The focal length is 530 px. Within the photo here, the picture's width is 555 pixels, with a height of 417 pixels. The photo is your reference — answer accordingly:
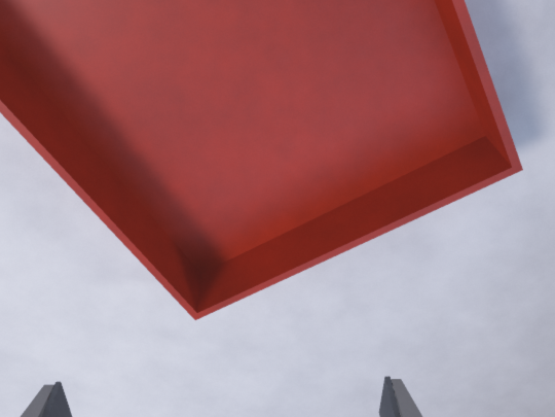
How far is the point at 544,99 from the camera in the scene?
0.388 metres

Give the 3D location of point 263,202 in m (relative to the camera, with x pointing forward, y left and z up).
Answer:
(0.421, 0.011, 0.005)

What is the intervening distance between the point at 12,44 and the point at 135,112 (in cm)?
8.7

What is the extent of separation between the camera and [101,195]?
368 millimetres

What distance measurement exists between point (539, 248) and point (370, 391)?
226mm

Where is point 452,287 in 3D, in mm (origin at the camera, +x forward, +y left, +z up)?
(487, -159, -72)

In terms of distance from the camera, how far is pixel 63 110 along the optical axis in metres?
0.370

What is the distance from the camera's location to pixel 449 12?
31.7cm

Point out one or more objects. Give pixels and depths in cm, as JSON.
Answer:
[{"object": "bin", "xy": [236, 104], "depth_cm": 37.4}]

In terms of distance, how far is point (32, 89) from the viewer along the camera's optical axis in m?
0.350

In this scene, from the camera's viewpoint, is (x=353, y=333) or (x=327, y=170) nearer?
(x=327, y=170)

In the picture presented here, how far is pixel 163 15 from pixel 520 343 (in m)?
0.450

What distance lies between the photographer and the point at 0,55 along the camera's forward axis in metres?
0.335

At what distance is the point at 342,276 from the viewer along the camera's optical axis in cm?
47.2

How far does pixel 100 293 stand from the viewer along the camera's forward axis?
0.469 meters

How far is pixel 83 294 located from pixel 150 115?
18.8 centimetres
